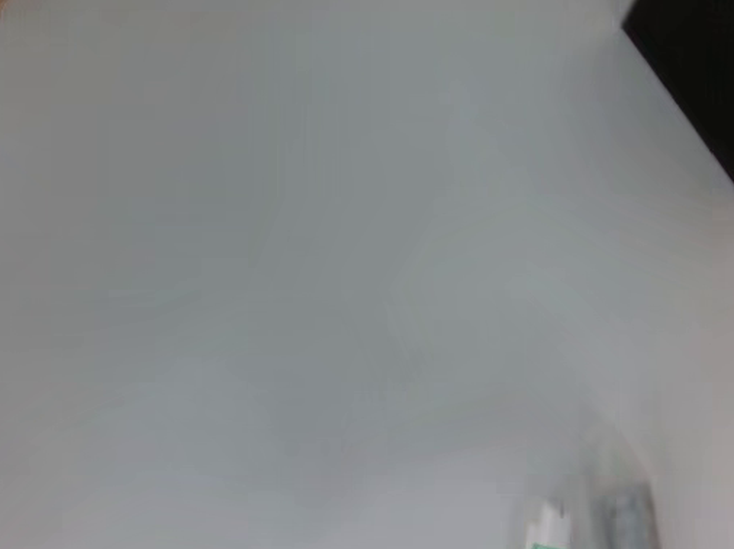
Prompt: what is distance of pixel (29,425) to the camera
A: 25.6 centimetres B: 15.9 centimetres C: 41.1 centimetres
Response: A

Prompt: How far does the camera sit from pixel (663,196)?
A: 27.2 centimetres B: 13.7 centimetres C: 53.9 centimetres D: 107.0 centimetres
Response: A

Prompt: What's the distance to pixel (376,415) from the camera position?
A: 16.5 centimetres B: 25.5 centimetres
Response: B

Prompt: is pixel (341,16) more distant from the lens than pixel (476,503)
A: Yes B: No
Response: A

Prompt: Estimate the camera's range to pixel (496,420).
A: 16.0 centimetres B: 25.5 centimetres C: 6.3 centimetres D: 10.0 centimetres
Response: B

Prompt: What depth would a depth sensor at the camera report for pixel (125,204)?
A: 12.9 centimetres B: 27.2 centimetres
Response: B

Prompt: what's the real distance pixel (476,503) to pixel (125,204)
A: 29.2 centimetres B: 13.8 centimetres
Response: B

